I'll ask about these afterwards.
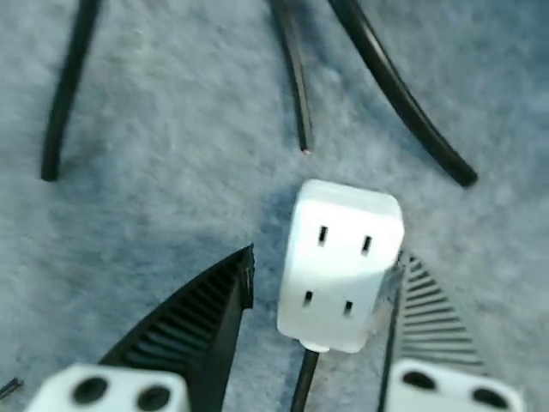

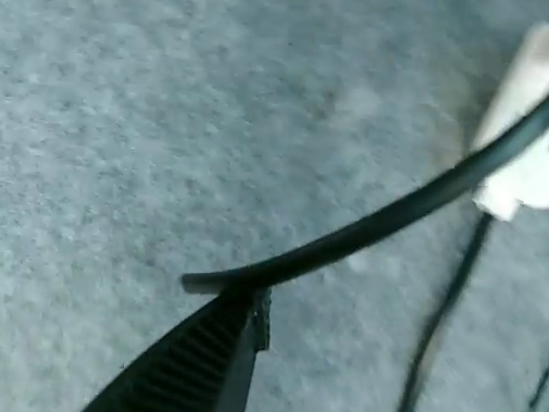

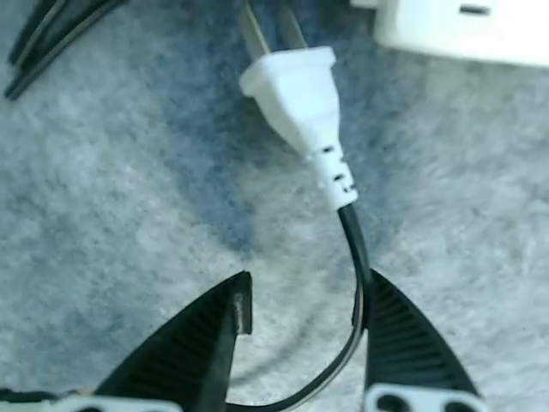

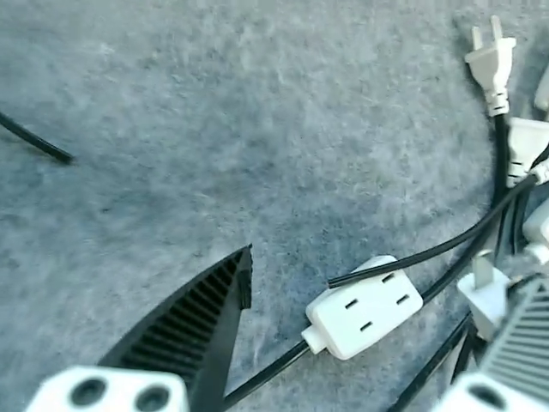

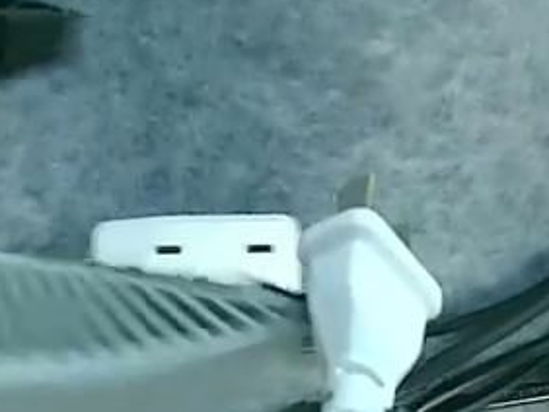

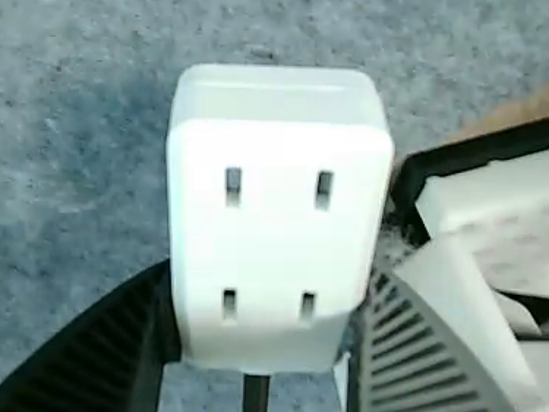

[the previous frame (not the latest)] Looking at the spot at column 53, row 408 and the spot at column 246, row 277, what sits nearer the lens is the spot at column 53, row 408.
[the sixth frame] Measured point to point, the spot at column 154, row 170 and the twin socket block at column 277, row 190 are 68 millimetres apart.
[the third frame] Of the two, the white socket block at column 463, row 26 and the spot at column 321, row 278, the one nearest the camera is the white socket block at column 463, row 26.
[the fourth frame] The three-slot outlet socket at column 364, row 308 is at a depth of 174 millimetres.
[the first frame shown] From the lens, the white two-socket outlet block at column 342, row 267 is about 117 millimetres away.
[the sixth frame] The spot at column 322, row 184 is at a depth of 103 millimetres.
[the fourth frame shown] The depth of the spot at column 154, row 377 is 75 millimetres.
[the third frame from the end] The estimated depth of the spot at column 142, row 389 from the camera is 72 millimetres.
